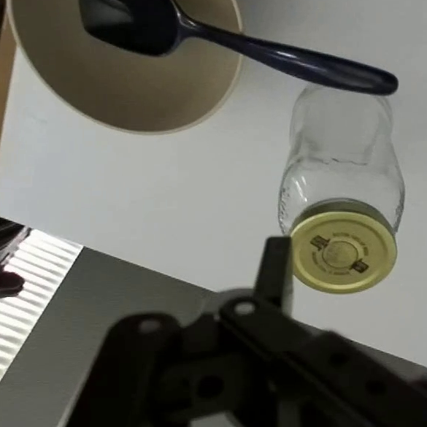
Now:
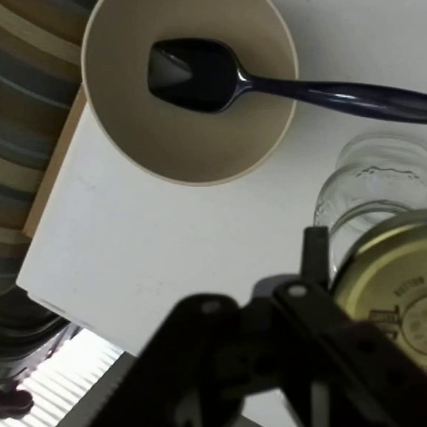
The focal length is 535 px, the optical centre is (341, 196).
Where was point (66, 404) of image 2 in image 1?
[55, 276]
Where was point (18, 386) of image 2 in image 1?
[5, 267]
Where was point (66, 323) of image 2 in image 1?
hidden
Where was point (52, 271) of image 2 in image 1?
[22, 199]
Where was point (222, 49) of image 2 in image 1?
out of view
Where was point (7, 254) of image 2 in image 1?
out of view
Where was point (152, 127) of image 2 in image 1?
[96, 71]
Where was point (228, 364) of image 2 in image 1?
on the gripper
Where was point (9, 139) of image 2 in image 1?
out of view
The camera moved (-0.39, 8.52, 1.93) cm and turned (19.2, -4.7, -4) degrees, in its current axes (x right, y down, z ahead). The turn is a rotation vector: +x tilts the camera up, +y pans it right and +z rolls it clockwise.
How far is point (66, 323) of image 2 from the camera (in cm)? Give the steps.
Same point in image 1: hidden, so can't triangulate
Depth: about 82.1 cm
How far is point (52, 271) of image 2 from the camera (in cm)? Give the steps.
Same point in image 1: (22, 199)
Lens distortion: small
Corrected for the turn = (22, 199) rotated by (-19.2, 4.7, 4) degrees = (59, 359)
Parallax in y = 359 - 271 = 88 px
Pixels from centre = 359 - 196 = 163 px
Depth = (focal length * move down - pixels from centre * move ahead) / parallax = (535 * 8.52 - 163 * 1.93) / 88 = (4558.2 - 314.59) / 88 = 4243.61 / 88 = 48.2 cm
